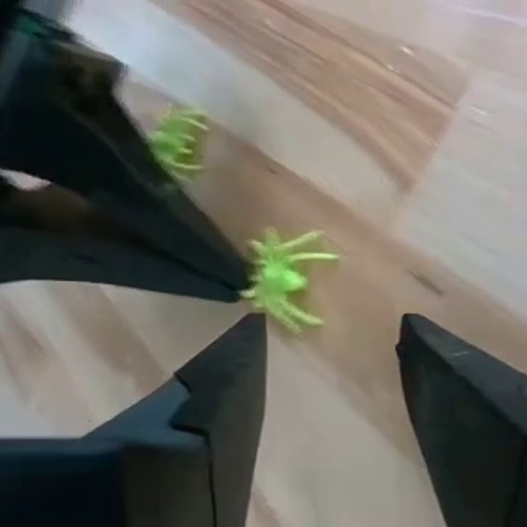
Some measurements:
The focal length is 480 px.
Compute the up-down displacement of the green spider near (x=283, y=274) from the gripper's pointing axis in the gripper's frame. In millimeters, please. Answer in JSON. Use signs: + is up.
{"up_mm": 3}
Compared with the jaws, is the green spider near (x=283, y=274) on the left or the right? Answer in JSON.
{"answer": "left"}
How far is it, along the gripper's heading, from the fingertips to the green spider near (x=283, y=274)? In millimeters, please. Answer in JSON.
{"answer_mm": 36}
